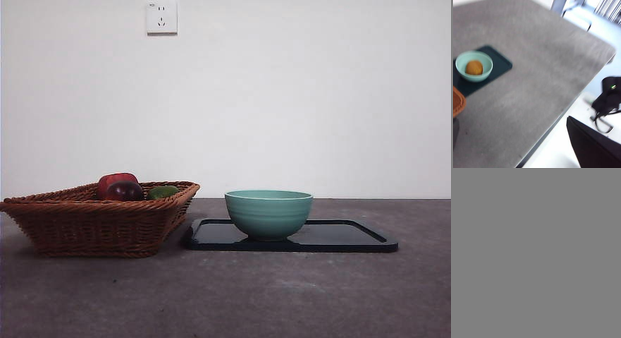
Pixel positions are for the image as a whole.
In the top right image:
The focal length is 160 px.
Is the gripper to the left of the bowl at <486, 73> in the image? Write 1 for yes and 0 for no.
0

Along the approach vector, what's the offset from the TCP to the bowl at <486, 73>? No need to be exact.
Approx. 41 cm

